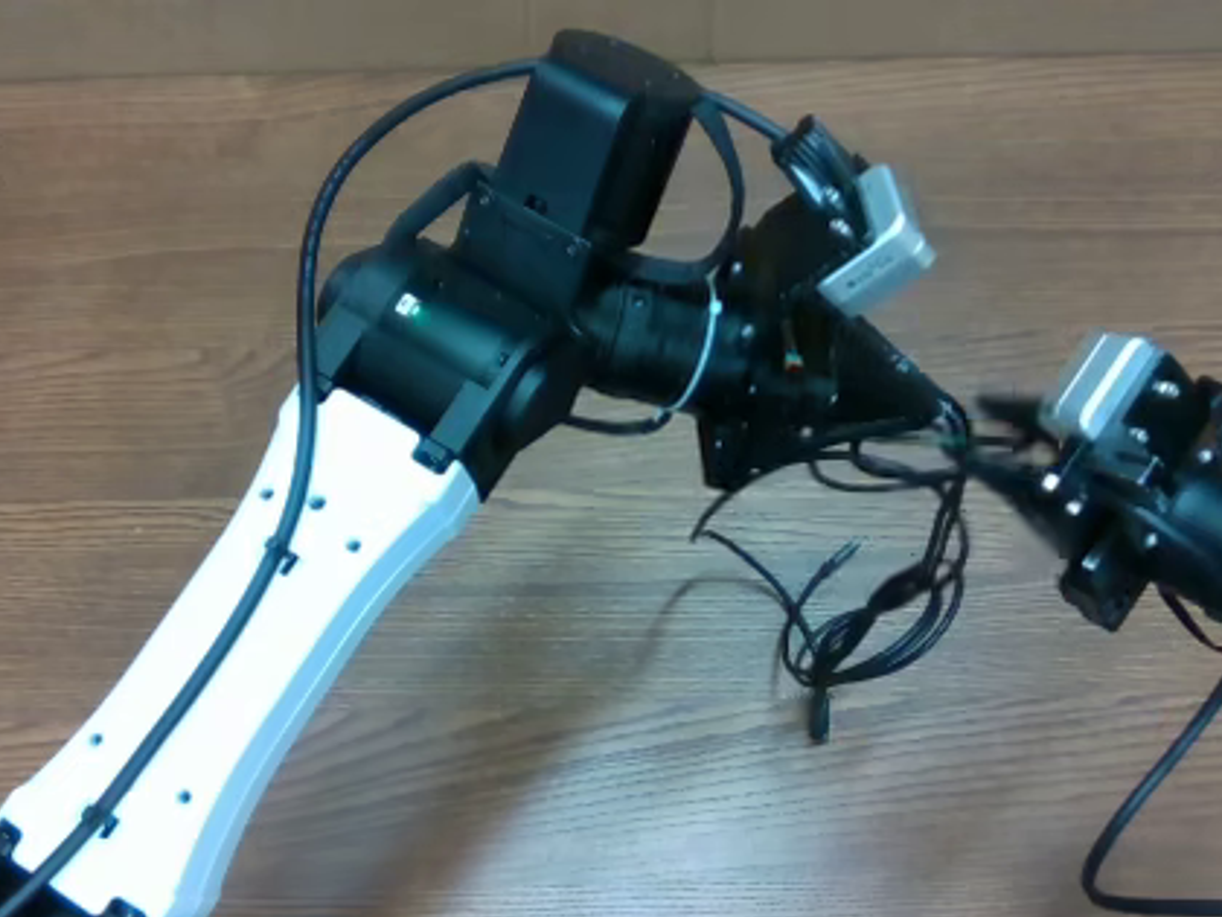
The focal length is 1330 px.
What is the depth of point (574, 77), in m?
0.445
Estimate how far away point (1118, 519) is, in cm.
54.2
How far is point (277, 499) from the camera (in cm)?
42.9
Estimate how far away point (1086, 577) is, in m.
0.536
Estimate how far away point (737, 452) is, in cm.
52.2
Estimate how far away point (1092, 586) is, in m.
0.533
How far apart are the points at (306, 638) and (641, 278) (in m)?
0.205
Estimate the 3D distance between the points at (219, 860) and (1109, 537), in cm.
36.5
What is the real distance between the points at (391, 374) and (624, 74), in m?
0.135
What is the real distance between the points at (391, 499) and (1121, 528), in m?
0.298
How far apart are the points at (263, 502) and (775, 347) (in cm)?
20.2
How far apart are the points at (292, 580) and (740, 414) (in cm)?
19.4
